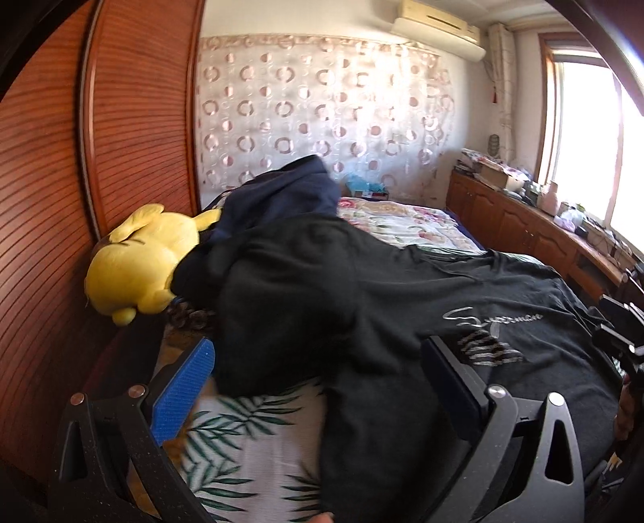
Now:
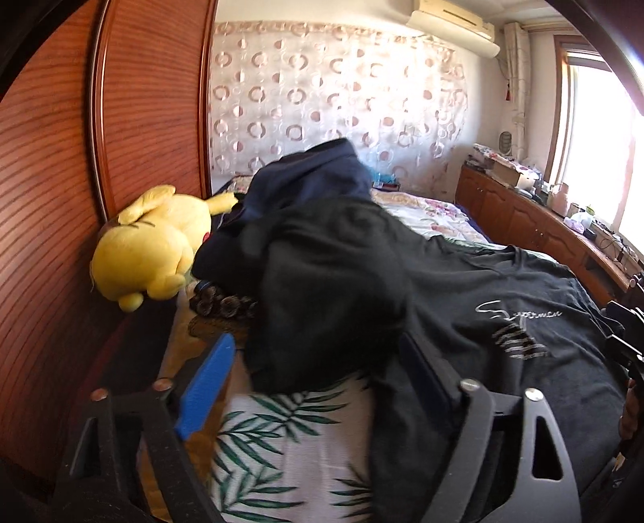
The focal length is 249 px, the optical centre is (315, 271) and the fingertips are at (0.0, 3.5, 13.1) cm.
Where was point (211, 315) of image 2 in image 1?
[185, 327]
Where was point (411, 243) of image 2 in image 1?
[378, 254]
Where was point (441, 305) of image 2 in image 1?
[403, 314]
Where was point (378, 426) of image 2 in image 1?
[328, 429]
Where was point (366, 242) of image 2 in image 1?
[321, 258]
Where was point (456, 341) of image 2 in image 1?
[414, 349]
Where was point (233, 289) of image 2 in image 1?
[204, 303]
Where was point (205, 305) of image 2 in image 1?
[179, 318]
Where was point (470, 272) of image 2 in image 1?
[440, 280]
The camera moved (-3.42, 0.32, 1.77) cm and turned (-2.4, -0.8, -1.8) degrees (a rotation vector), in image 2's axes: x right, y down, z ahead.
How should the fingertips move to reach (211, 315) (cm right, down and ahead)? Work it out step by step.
Match in image 1: (185, 327)
Lens distortion: too large to triangulate
Depth by eye ≈ 18.3 cm
Right of the camera ≈ -8.3 cm
Down from the camera ≈ 3.5 cm
Offset = (right, down, depth) - fingertips = (-8.3, 3.5, 18.3) - (0.0, 3.5, 13.1) = (-8.3, 0.0, 5.2) cm
Is that point where the fingertips would close? no
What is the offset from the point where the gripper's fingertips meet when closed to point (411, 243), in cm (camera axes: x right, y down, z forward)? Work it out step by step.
Match in image 1: (378, 254)
Lens distortion: too large to triangulate
Depth by eye ≈ 29.1 cm
Right of the camera ≈ 11.8 cm
Down from the camera ≈ -3.5 cm
Offset = (right, down, depth) - fingertips = (11.8, -3.5, 29.1) - (0.0, 3.5, 13.1) = (11.8, -7.0, 16.0) cm
Is that point where the fingertips would close? no
